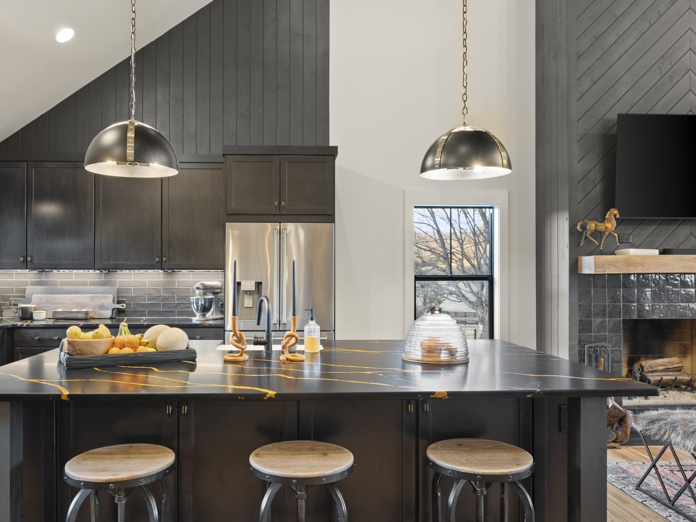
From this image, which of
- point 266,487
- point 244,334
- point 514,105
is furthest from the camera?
point 514,105

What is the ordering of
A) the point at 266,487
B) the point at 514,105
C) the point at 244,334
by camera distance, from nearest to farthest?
the point at 266,487
the point at 244,334
the point at 514,105

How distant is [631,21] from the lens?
197 inches

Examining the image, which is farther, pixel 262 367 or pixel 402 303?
pixel 402 303

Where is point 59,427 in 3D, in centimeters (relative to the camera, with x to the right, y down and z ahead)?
(-120, 69, 221)

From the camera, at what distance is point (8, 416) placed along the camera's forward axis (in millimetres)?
1940

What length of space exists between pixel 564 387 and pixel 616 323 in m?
3.05

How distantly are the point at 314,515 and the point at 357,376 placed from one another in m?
0.65

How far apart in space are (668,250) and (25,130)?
18.9ft

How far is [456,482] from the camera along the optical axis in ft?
6.90

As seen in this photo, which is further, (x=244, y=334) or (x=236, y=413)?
(x=244, y=334)

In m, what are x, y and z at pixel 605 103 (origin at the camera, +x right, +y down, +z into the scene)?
(2.17, -1.33, 4.97)

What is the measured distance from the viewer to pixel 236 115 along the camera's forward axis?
17.1ft

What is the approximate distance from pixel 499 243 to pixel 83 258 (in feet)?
12.5

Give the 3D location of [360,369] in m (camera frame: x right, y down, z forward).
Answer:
(0.05, 0.46, 2.39)

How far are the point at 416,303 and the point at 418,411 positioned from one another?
296cm

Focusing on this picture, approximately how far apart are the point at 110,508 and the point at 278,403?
32.1 inches

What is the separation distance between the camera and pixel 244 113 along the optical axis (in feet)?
17.1

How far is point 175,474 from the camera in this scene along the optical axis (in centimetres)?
227

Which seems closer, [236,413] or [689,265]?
[236,413]

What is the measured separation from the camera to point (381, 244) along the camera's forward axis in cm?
522

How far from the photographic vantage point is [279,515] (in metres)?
2.31

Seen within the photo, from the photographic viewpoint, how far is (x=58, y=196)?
4849 mm
